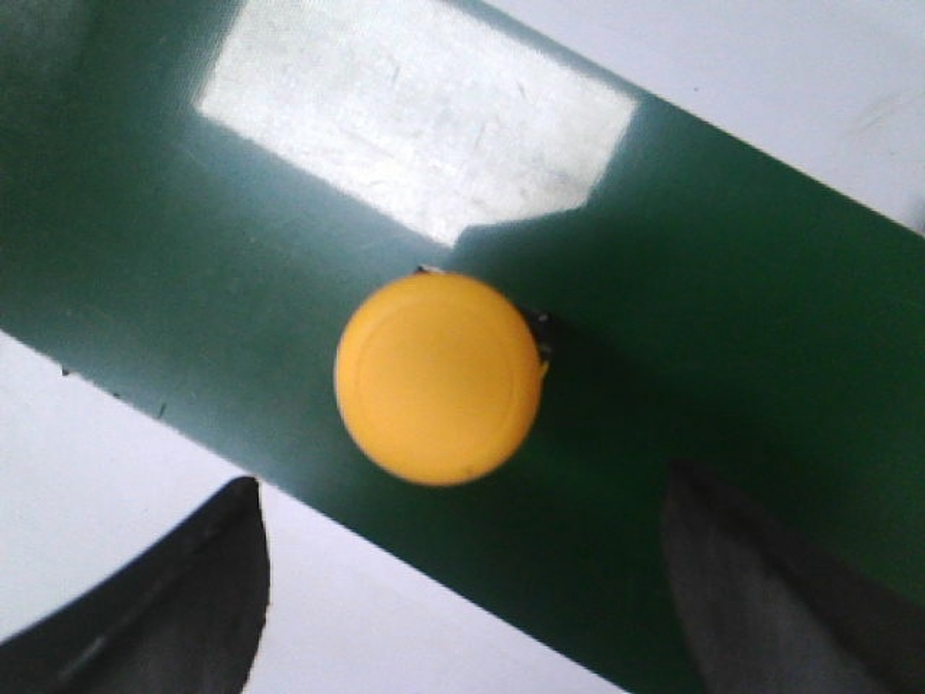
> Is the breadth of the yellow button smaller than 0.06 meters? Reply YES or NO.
YES.
